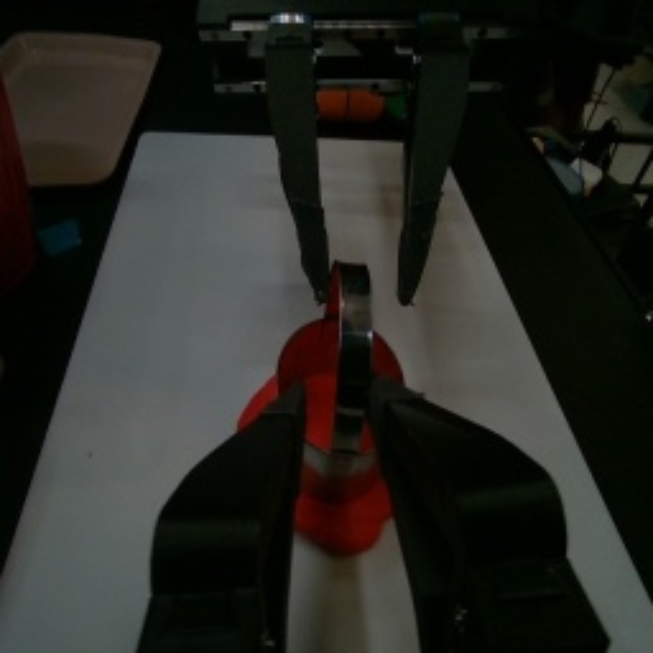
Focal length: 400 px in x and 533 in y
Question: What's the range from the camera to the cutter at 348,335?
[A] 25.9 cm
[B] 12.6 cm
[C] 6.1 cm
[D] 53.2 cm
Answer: [B] 12.6 cm

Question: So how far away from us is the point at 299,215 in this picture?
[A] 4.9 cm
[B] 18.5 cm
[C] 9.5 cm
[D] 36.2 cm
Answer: [B] 18.5 cm

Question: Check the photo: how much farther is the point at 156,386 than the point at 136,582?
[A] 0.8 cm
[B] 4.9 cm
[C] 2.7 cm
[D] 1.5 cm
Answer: [B] 4.9 cm

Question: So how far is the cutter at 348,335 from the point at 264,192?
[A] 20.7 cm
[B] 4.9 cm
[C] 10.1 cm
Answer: [A] 20.7 cm

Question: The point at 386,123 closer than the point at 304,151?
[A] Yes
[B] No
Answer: [B] No

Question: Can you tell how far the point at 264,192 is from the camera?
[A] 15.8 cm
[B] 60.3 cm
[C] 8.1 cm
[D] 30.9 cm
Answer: [D] 30.9 cm

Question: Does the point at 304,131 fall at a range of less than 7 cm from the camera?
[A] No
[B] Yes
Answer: [A] No

